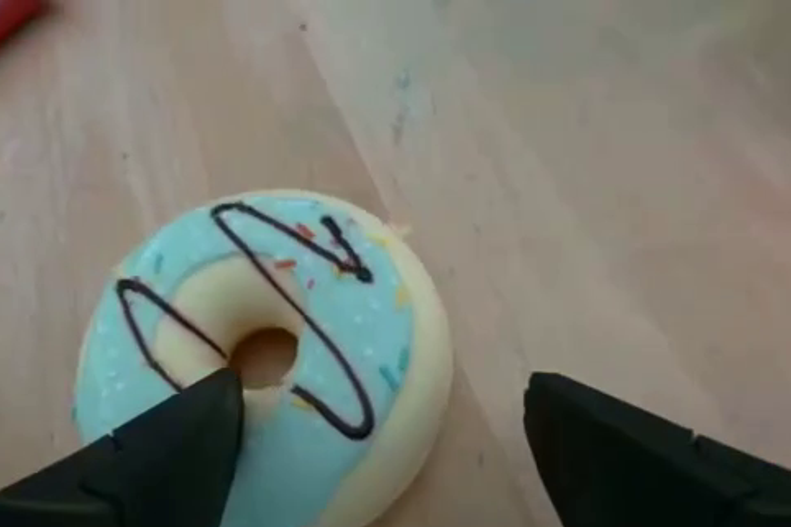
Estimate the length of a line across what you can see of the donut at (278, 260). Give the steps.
True size ≈ 7.9 cm
Edges: (137, 248), (408, 482)
Size in pixels = √((408 - 137)² + (482 - 248)²) = 358 px
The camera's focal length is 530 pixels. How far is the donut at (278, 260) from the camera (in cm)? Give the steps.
Distance = focal length × true size / size in pixels = 530 × 7.9 / 358 = 11.7 cm
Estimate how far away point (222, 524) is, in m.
0.099
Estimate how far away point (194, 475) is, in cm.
8.0
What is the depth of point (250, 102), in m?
0.179
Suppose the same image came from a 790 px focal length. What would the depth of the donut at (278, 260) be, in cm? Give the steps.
Distance = focal length × true size / size in pixels = 790 × 7.9 / 358 = 17.4 cm
